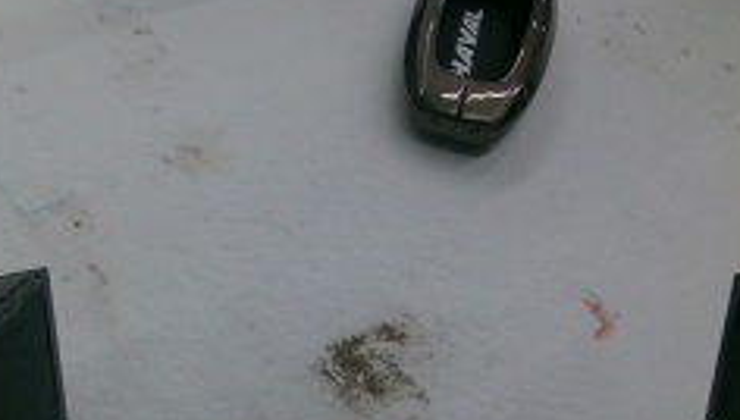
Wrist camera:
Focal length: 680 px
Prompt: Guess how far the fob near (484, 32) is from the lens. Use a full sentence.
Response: The fob near (484, 32) lies at roughly 209 mm from the camera.

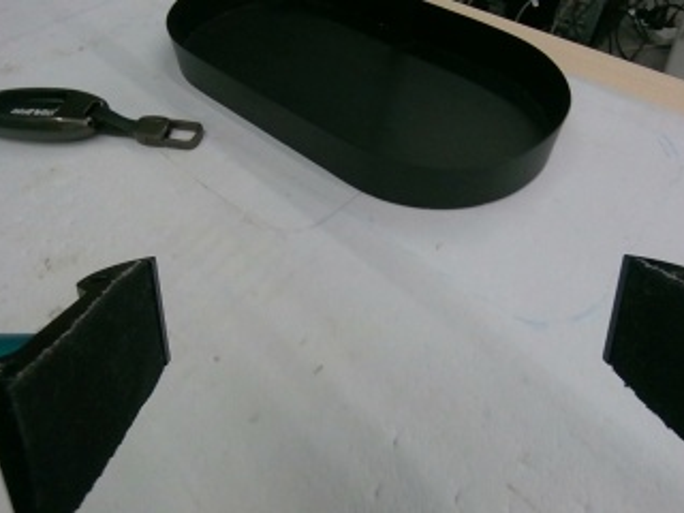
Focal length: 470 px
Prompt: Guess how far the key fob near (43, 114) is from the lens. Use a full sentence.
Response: The key fob near (43, 114) lies at roughly 291 mm from the camera.

